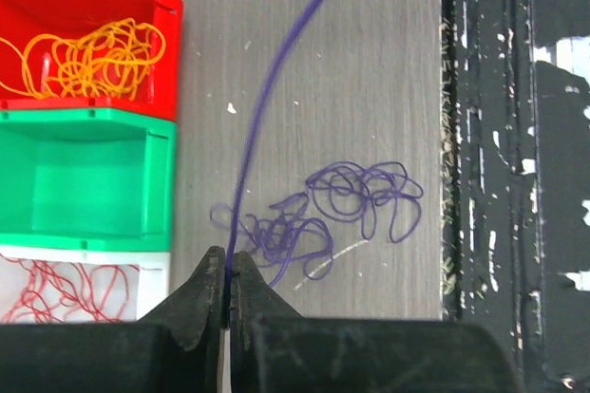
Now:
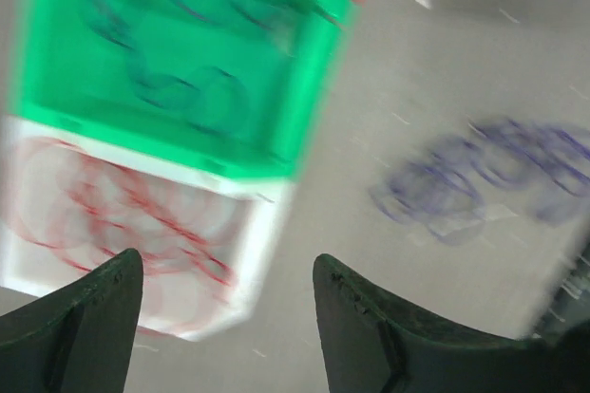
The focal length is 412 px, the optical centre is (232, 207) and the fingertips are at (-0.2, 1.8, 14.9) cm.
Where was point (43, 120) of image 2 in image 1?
out of view
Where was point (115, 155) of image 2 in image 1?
[22, 252]
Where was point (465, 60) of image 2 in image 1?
[276, 137]
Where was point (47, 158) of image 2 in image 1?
out of view
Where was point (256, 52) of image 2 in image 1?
[133, 173]
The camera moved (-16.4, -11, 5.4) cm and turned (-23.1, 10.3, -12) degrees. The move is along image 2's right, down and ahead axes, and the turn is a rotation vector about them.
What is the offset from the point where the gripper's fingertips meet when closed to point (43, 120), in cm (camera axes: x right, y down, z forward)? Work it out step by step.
Match in image 1: out of view, so can't triangulate
Depth ≈ 24.2 cm
Right of the camera = (x − centre x) × depth ÷ focal length = (43 − 232) × 24.2 ÷ 412 = -11.1 cm
Down from the camera = (y − centre y) × depth ÷ focal length = (120 − 207) × 24.2 ÷ 412 = -5.1 cm
Offset = (right, down, depth) − fingertips = (-11.1, -5.1, 24.2) − (-0.2, 1.8, 14.9) = (-10.9, -6.9, 9.3) cm
If I closed now, would that point be between the fingertips? no
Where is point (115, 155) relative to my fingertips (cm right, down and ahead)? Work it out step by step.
Match in image 1: (22, 252)
Lens distortion: small
Corrected for the turn = (22, 252) rotated by (23.1, -10.3, 12) degrees = (-87, 14)
Shift in x = -87 − 115 = -202 px
Pixels from centre = -87 − 232 = -319 px
Depth = (focal length × move right − pixels from centre × move ahead) ÷ shift = (412 × (-16.4) − (-319) × 5.4) ÷ (-202) = (-6756.8 − (-1722.6)) ÷ (-202) = -5034.2 ÷ (-202) = 24.9 cm
Right of the camera = (x − centre x) × depth ÷ focal length = (115 − 232) × 24.9 ÷ 412 = -7.1 cm
Down from the camera = (y − centre y) × depth ÷ focal length = (155 − 207) × 24.9 ÷ 412 = -3.1 cm
Offset = (right, down, depth) − fingertips = (-7.1, -3.1, 24.9) − (-0.2, 1.8, 14.9) = (-6.9, -4.9, 10.0) cm
If I closed now, would that point be between the fingertips? no
